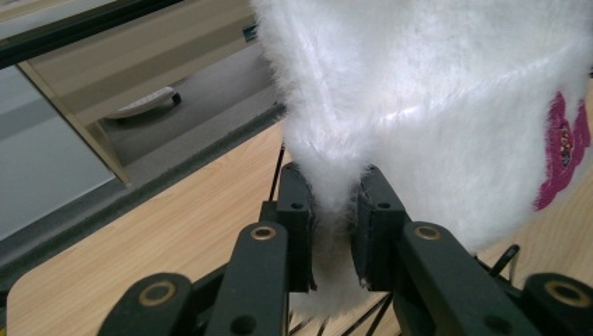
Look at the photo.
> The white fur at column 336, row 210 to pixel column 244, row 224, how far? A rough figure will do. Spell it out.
two hundred ninety-five millimetres
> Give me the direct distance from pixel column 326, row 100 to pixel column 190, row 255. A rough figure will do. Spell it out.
three hundred seventeen millimetres
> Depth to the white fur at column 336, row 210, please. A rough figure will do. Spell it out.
ninety-six millimetres
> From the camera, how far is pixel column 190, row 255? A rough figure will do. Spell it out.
three hundred fifty-six millimetres
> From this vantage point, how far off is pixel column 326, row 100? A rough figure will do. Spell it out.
ninety-seven millimetres
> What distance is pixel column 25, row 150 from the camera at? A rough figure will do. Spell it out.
one thousand fifty-three millimetres
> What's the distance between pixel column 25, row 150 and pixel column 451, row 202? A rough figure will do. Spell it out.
one thousand three hundred sixty-seven millimetres
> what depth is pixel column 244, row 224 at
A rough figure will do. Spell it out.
three hundred seventy-five millimetres
